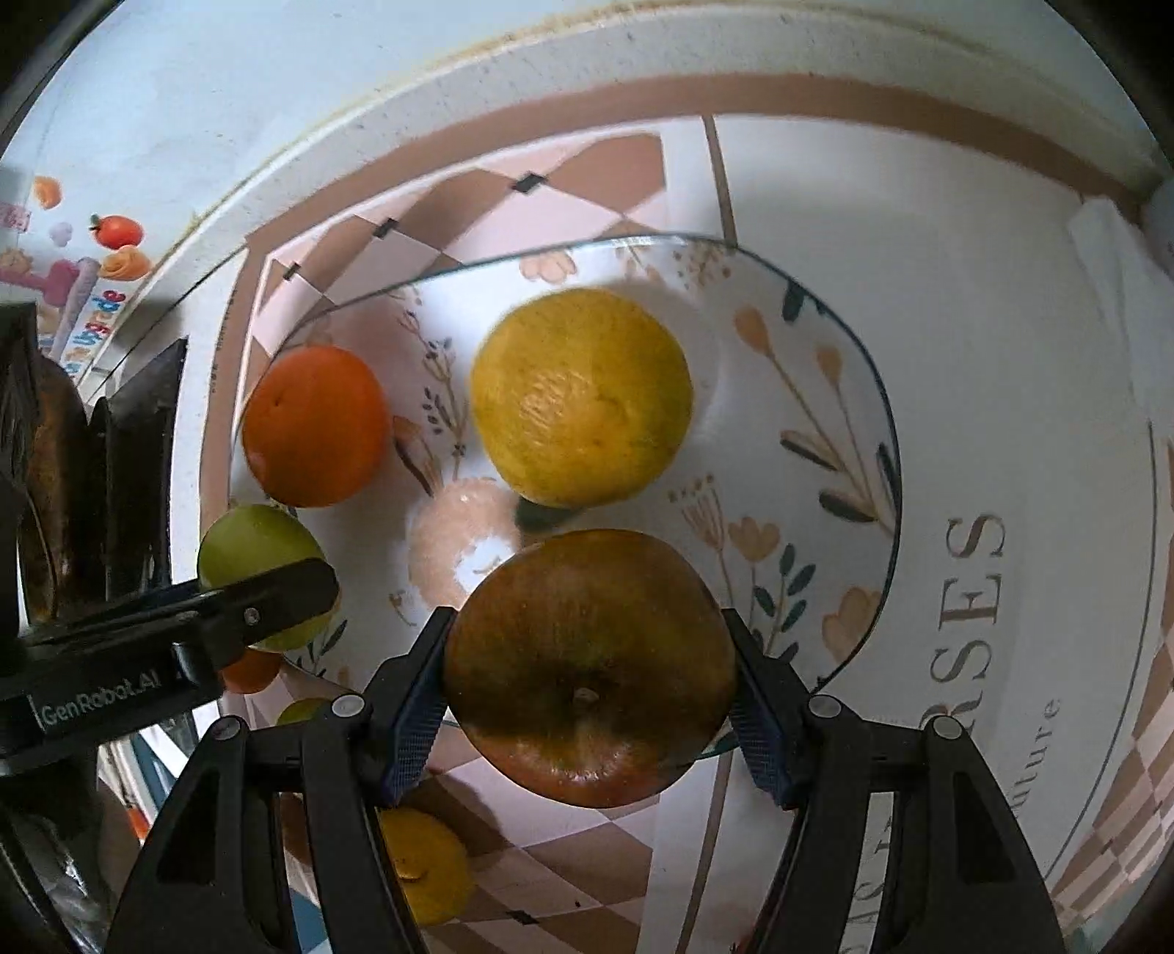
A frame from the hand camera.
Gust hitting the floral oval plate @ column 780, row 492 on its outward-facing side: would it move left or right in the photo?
left
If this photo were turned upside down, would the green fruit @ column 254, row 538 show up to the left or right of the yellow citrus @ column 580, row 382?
right
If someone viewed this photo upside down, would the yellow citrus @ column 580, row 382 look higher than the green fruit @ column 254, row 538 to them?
no
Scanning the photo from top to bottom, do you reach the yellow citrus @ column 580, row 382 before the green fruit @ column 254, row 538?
yes
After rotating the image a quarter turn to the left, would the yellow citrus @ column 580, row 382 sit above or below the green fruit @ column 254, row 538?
above
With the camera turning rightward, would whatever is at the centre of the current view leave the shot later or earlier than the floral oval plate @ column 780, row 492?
earlier
